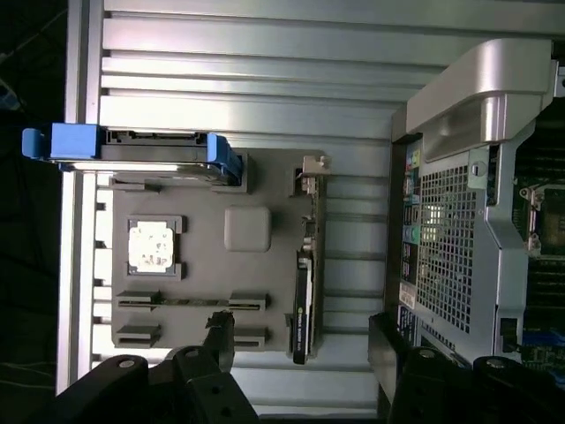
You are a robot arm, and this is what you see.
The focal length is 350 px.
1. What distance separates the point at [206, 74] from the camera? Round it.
around 36 centimeters
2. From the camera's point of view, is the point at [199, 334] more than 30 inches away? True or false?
false
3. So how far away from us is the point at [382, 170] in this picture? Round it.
around 37 centimeters
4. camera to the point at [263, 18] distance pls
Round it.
around 36 centimeters
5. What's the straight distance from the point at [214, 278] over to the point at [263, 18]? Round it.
around 28 centimeters
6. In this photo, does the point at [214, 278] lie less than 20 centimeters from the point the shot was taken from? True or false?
false
